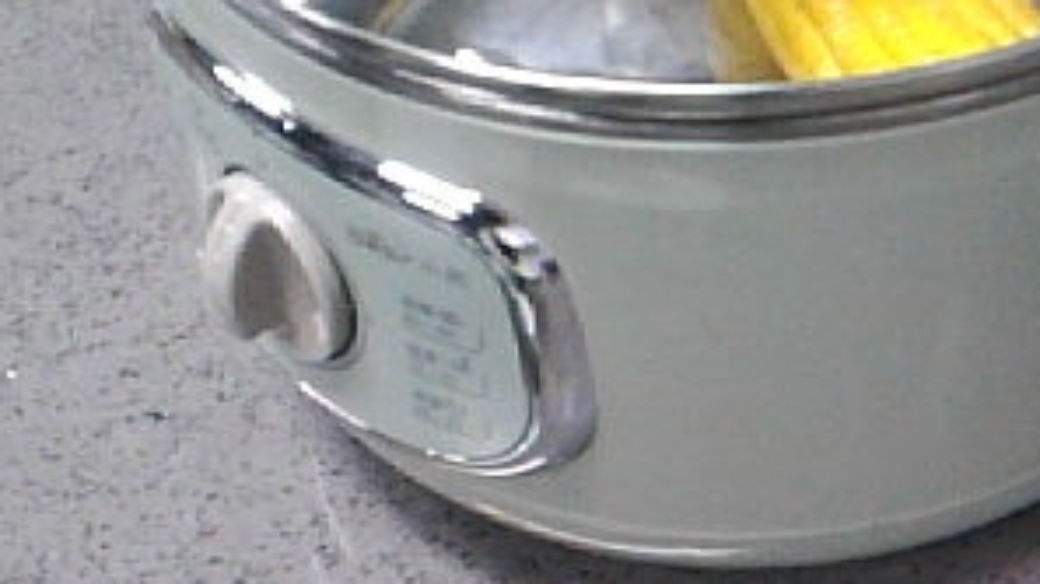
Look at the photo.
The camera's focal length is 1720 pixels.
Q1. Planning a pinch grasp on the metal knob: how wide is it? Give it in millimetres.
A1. 37

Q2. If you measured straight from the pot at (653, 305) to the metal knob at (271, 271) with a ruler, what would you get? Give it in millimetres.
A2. 78

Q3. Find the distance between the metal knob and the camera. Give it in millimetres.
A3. 324

